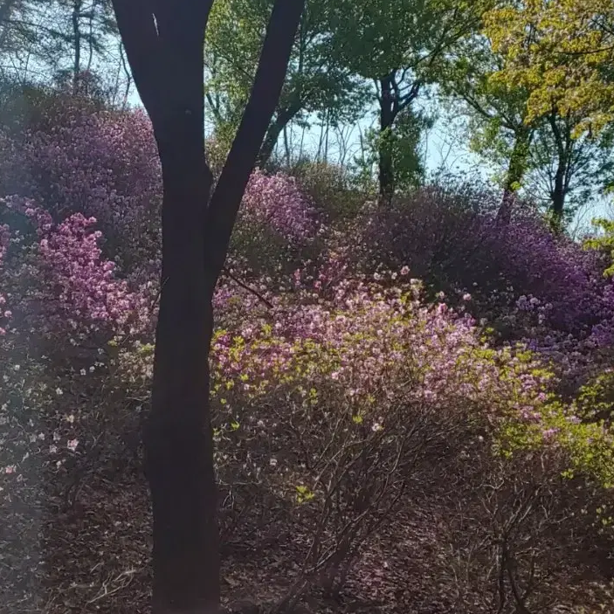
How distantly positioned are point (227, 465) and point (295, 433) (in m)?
0.58

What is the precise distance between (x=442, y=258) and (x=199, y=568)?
30.0 ft

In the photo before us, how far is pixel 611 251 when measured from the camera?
6266 mm

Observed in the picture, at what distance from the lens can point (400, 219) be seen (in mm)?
12343

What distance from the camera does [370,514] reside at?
14.6 feet

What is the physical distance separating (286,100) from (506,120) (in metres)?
7.34

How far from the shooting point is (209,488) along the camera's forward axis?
3.66 metres

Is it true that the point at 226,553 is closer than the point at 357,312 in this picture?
Yes

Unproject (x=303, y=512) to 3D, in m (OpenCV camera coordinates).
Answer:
(-0.03, 1.38, 5.32)

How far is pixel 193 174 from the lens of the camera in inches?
140

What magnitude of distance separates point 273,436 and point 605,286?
27.5ft

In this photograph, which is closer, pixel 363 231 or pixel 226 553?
pixel 226 553

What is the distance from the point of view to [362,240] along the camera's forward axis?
11.9 meters

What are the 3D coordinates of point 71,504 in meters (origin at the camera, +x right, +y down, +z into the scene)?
(-1.47, 1.23, 4.76)

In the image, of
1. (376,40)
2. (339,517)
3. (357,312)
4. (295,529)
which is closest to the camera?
(339,517)

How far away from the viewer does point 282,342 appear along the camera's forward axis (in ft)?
19.6

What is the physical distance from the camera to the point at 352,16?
15567mm

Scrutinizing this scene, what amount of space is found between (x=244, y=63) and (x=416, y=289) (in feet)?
35.4

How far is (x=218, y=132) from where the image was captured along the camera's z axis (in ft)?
50.3

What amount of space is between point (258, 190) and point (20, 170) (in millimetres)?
3544

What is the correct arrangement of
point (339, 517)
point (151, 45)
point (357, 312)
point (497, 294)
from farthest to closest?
point (497, 294)
point (357, 312)
point (339, 517)
point (151, 45)

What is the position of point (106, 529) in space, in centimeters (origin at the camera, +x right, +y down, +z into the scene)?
(-123, 136, 470)
